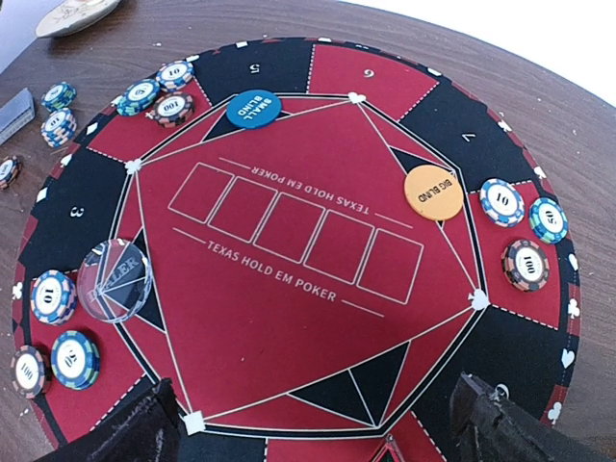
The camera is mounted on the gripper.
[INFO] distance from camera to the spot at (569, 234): 9 inches
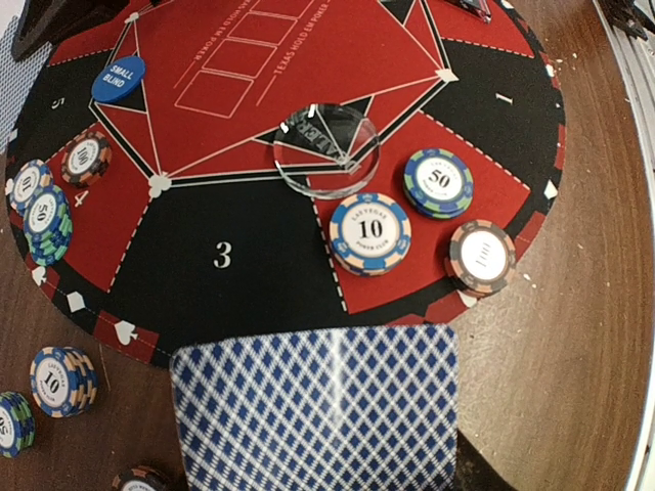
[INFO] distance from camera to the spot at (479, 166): 8 inches
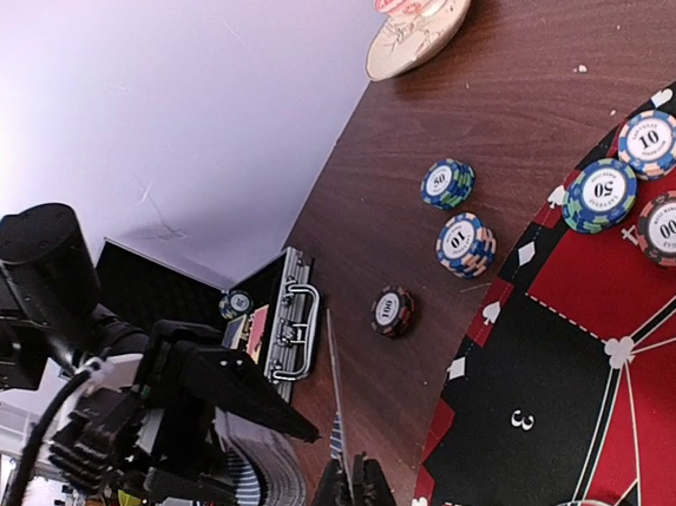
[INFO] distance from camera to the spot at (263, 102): 22 inches
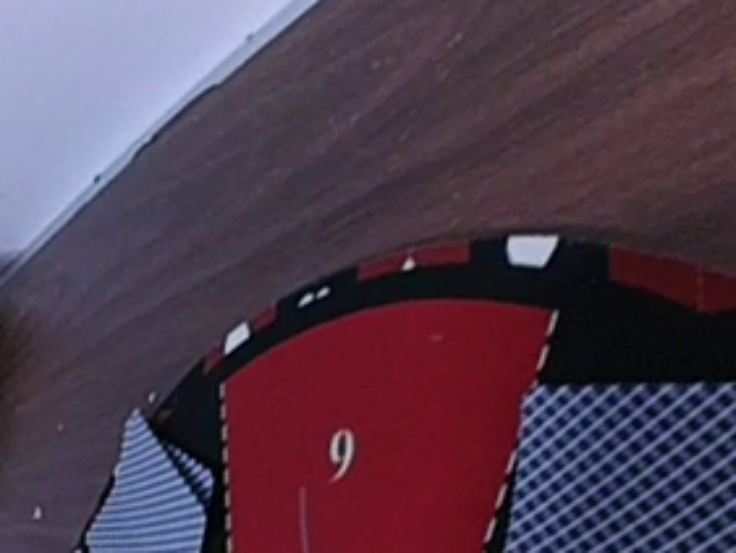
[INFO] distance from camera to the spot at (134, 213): 16 inches
